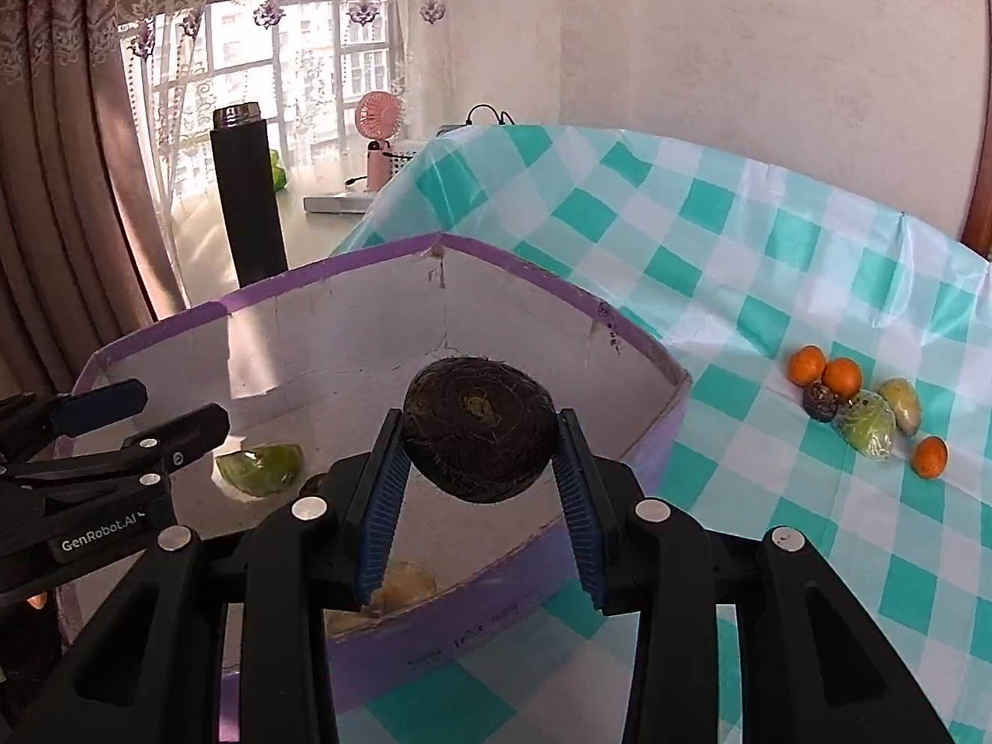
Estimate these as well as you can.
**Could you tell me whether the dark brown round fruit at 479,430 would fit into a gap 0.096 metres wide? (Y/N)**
Y

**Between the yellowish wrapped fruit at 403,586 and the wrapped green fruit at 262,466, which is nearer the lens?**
yellowish wrapped fruit

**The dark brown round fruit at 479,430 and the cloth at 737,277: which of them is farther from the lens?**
cloth

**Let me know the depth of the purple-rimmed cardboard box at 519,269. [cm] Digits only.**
32.9

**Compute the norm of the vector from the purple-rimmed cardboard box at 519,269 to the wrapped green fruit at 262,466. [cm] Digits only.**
22.5

